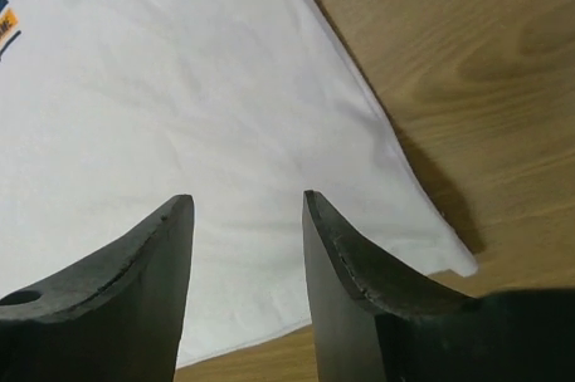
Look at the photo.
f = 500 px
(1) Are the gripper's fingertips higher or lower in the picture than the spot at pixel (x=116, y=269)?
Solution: higher
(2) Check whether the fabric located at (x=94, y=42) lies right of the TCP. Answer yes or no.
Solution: no
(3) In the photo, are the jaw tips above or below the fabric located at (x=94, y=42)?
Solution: below
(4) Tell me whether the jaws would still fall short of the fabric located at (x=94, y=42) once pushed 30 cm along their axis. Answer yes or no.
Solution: no
